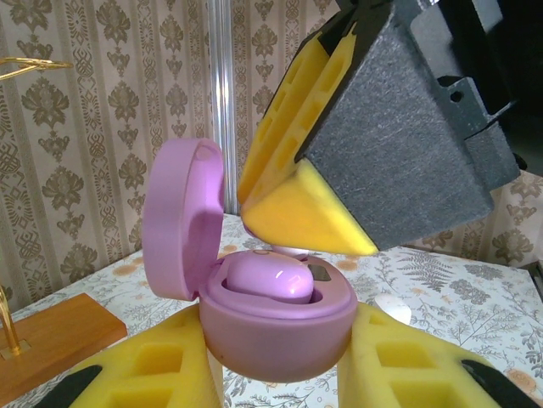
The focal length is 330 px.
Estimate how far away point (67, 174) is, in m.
0.547
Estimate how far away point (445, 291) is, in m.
0.538
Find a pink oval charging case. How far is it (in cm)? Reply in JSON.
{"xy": [272, 340], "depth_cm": 6.6}
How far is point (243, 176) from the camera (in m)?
0.123
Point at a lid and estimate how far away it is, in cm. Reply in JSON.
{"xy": [172, 225], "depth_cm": 6.4}
